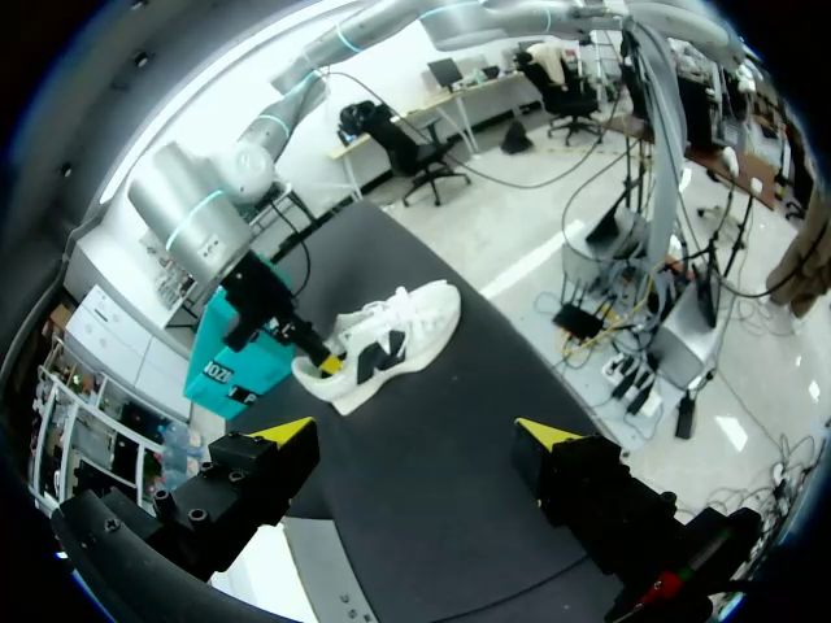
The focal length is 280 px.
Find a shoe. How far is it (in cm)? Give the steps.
Position in the image: (394, 338)
Edge pixels: (306, 387), (459, 295)
Span in pixels = √((459 - 306)² + (387 - 295)²) = 179 px
Real span ≈ 27.6 cm
Depth = focal length · real span / span in pixels = 280 · 27.6 / 179 = 43.2 cm
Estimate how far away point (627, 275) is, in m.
0.886
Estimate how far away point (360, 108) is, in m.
1.611
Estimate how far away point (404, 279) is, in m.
0.583
